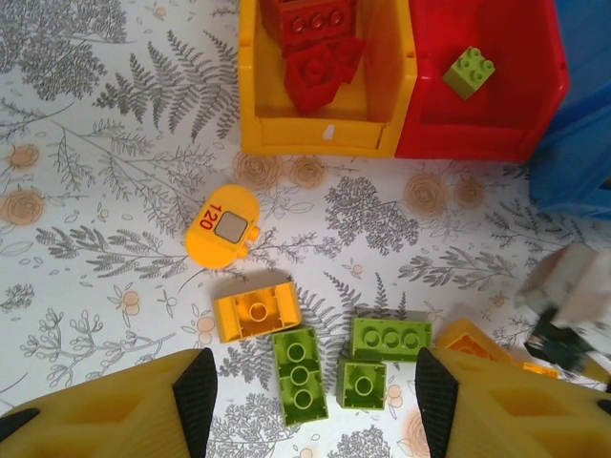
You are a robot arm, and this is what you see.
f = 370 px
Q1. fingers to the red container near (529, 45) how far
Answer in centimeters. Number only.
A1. 33.0

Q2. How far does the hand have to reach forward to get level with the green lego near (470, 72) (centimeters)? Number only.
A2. 28.9

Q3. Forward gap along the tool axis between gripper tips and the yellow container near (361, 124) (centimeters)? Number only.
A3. 21.5

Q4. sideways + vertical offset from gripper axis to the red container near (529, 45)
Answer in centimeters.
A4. 17.7 right, then 7.6 up

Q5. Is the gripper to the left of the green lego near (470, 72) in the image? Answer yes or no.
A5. Yes.

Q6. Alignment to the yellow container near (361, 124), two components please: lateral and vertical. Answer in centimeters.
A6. 3.7 right, then 2.1 up

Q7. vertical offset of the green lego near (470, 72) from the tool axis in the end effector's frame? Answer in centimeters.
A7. 5.5 up

